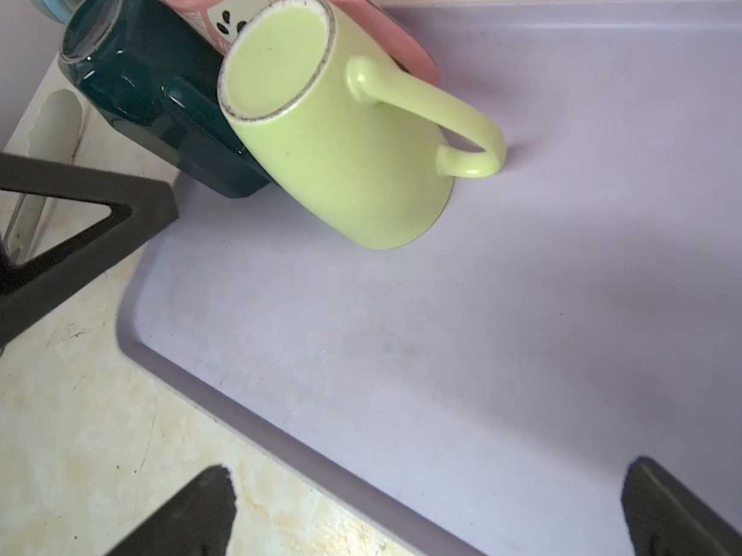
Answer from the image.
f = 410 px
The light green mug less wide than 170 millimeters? Yep.
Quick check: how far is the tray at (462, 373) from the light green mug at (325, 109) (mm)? Approx. 129 millimeters.
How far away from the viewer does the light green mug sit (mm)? Approx. 153 millimeters.
